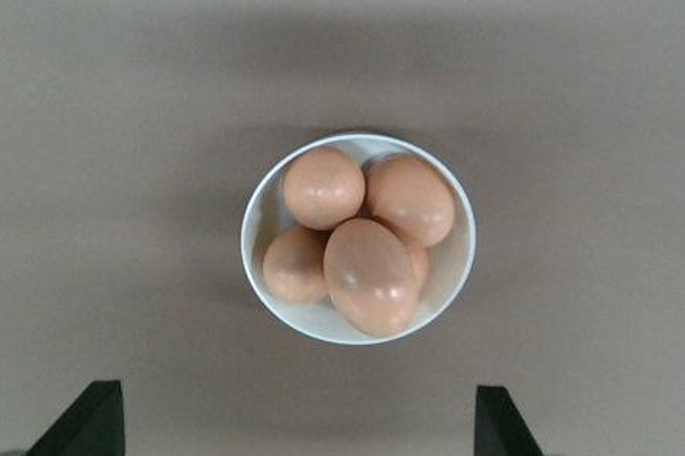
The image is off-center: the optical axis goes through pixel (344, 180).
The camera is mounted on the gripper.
Q1. How is the brown egg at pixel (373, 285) positioned relative to the gripper's fingertips? Answer with x, y, z in millimeters, where the camera axes are x right, y down, z forward.
A1. (25, -10, 120)

